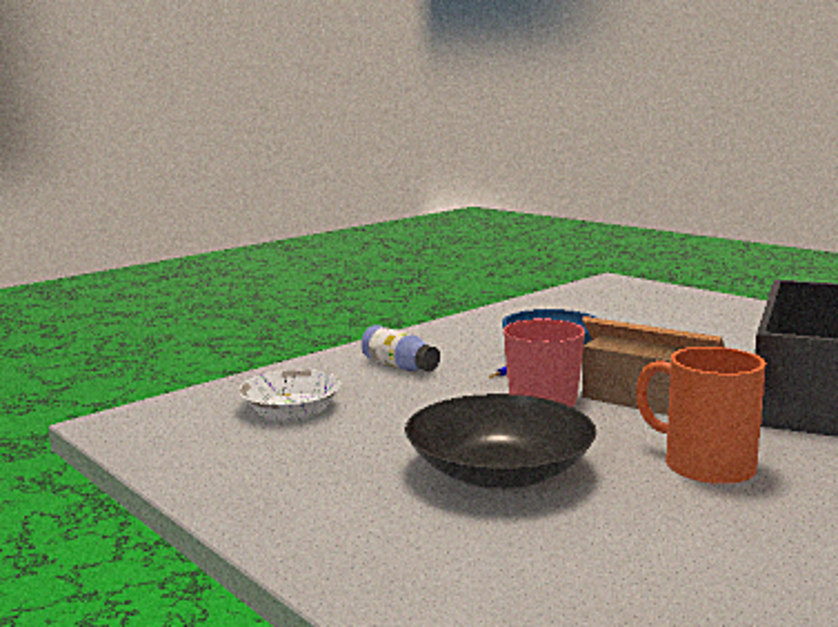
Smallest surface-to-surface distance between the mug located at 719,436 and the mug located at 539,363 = 9.6 cm
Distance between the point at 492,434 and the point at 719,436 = 20.7 cm
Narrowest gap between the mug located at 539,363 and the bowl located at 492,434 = 5.5 cm
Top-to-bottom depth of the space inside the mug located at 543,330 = 7.4 cm
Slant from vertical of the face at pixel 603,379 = 0 degrees
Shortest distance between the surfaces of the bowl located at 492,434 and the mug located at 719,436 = 5.5 cm
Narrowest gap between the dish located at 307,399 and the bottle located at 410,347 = 9.7 cm
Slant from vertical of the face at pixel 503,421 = 46 degrees
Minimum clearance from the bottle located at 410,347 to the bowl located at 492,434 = 16.7 cm
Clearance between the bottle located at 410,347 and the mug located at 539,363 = 8.3 cm
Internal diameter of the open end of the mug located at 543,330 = 8.1 cm
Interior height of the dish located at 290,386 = 2.2 cm
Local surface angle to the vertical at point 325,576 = 90 degrees
